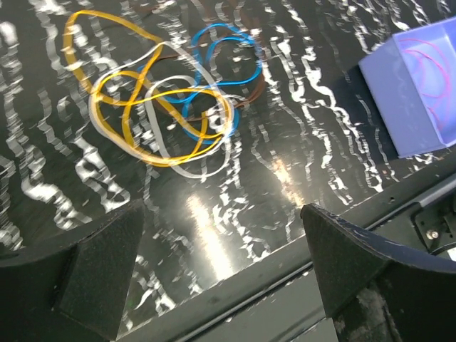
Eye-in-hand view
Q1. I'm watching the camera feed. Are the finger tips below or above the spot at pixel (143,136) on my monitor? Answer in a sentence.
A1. The finger tips appear below the spot at pixel (143,136) in the camera image.

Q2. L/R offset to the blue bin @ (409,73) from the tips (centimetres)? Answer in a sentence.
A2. Compared with the fingertips, the blue bin @ (409,73) sits off to the side by 24.2 centimetres to the right.

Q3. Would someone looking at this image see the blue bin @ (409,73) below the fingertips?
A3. No.

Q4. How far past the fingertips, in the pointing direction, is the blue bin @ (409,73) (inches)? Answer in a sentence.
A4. The forward distance from the fingertips along the gripper's pointing direction to the blue bin @ (409,73) is 10.3 inches.

